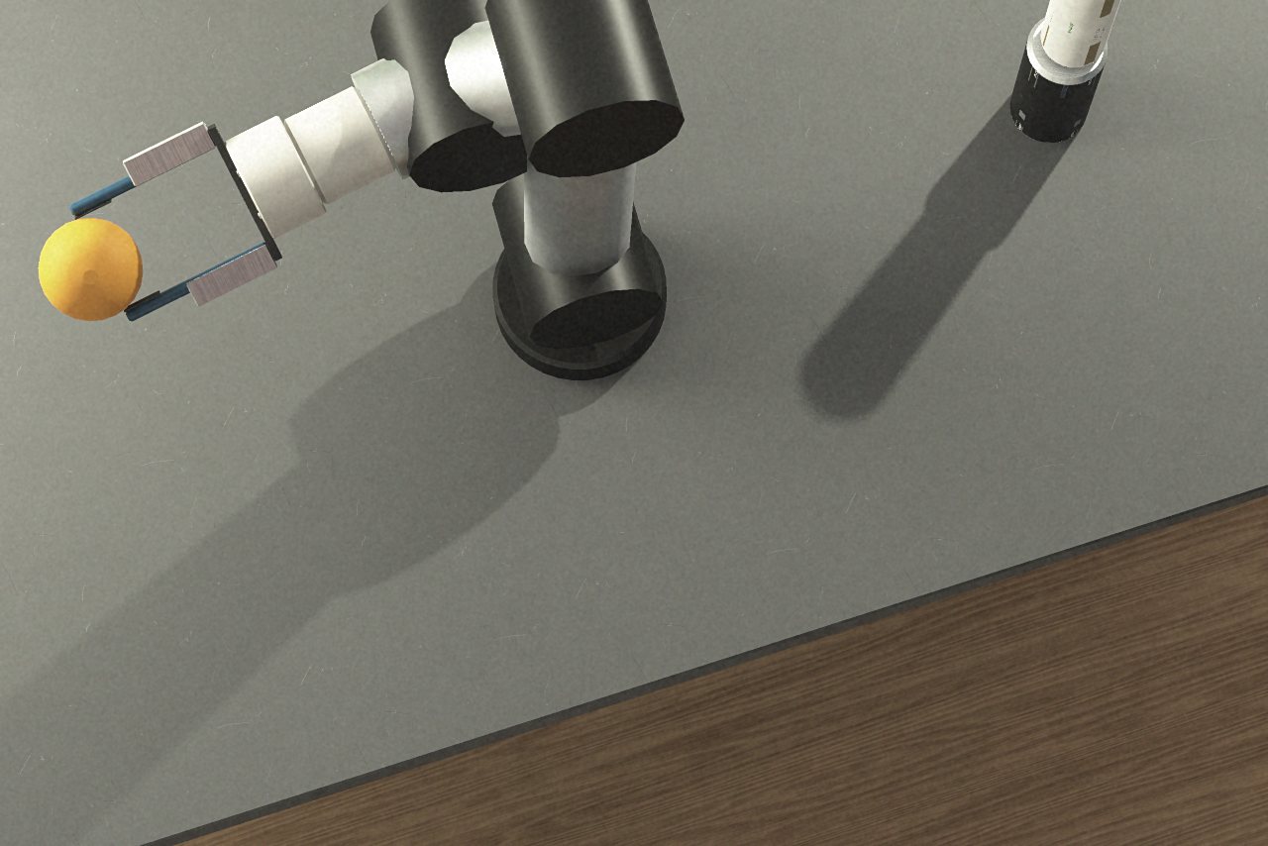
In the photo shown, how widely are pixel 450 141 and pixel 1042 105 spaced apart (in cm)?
58.2

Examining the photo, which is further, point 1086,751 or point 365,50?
point 1086,751

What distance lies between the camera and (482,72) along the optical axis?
1930 millimetres

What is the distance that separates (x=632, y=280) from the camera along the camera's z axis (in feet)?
7.114

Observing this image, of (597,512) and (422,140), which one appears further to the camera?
(597,512)

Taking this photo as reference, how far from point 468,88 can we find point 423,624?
0.495 m

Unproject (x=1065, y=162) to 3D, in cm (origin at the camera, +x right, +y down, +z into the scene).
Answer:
(36.7, -22.1, 236.3)

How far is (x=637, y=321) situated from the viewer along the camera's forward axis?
2235 millimetres

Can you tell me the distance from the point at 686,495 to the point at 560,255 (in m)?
0.256

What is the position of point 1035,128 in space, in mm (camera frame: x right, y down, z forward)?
(339, -249, 2344)

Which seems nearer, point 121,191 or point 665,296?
point 121,191

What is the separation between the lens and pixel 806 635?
2.235 metres

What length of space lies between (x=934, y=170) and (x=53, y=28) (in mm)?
771

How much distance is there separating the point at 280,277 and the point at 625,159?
50.1 centimetres

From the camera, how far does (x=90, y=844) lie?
2.182m

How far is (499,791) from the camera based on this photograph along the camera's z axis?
3.101 meters

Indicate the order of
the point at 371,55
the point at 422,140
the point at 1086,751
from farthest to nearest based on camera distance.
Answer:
the point at 1086,751
the point at 371,55
the point at 422,140

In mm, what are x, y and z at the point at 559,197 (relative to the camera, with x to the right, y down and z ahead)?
(-55, -164, 2028)

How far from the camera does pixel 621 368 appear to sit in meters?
2.296

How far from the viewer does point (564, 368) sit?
7.459 ft

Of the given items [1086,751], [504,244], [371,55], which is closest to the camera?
[504,244]

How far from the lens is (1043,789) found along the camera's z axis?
3.098 meters

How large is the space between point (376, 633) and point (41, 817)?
0.984 ft
